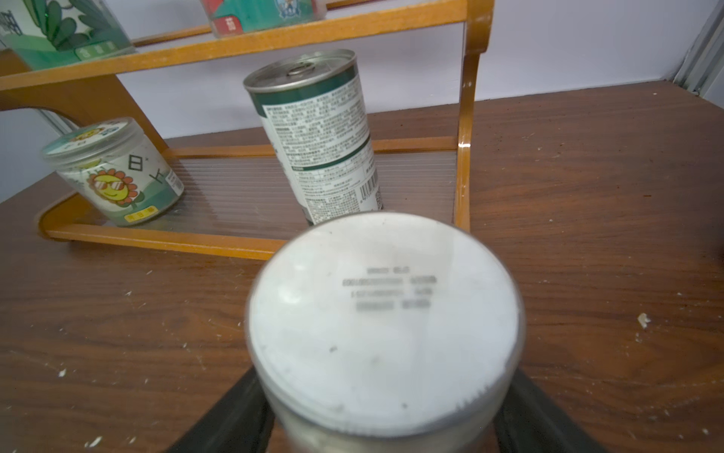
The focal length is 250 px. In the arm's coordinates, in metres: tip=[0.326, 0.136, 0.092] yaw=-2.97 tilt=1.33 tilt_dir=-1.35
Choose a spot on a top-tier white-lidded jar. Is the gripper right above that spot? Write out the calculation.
Top-tier white-lidded jar: at (385, 319)
Where the gripper would land: (374, 373)
Gap right in the picture ≈ 0.010 m
Gap up in the picture ≈ -0.003 m
Picture right, in the arm's axes = (cos(yaw), sin(yaw)) = (cos(-2.97), sin(-2.97)) = (-0.985, -0.171)
Picture up, in the arm's axes = (-sin(yaw), cos(yaw)) = (0.171, -0.985)
Move = gap right × picture right + gap up × picture up = 0.010 × (-0.985, -0.171) + (-0.003) × (0.171, -0.985) = (-0.010, 0.001) m
Target = tip + move = (0.326, 0.136) + (-0.010, 0.001) = (0.316, 0.137) m
Length of the move = √((-0.010)² + 0.001²) = 0.010 m
Lined up (within 0.02 m)? 0.010 < 0.02, so yes
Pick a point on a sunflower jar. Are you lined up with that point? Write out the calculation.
Sunflower jar: at (106, 157)
Where the gripper would land: (374, 373)
Gap right in the picture ≈ -0.270 m
Gap up in the picture ≈ 0.196 m
Picture right, in the arm's axes = (cos(yaw), sin(yaw)) = (cos(-2.97), sin(-2.97)) = (-0.985, -0.171)
Picture up, in the arm's axes = (-sin(yaw), cos(yaw)) = (0.171, -0.985)
Move = gap right × picture right + gap up × picture up = -0.270 × (-0.985, -0.171) + 0.196 × (0.171, -0.985) = (0.299, -0.147) m
Target = tip + move = (0.326, 0.136) + (0.299, -0.147) = (0.625, -0.011) m
Length of the move = √(0.299² + (-0.147)²) = 0.333 m
Lined up (within 0.02 m)? 0.333 ≥ 0.02, so no
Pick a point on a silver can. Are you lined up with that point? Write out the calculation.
Silver can: at (305, 91)
Where the gripper would land: (374, 373)
Gap right in the picture ≈ -0.029 m
Gap up in the picture ≈ 0.122 m
Picture right, in the arm's axes = (cos(yaw), sin(yaw)) = (cos(-2.97), sin(-2.97)) = (-0.985, -0.171)
Picture up, in the arm's axes = (-sin(yaw), cos(yaw)) = (0.171, -0.985)
Move = gap right × picture right + gap up × picture up = -0.029 × (-0.985, -0.171) + 0.122 × (0.171, -0.985) = (0.049, -0.115) m
Target = tip + move = (0.326, 0.136) + (0.049, -0.115) = (0.375, 0.021) m
Length of the move = √(0.049² + (-0.115)²) = 0.125 m
Lined up (within 0.02 m)? 0.125 ≥ 0.02, so no
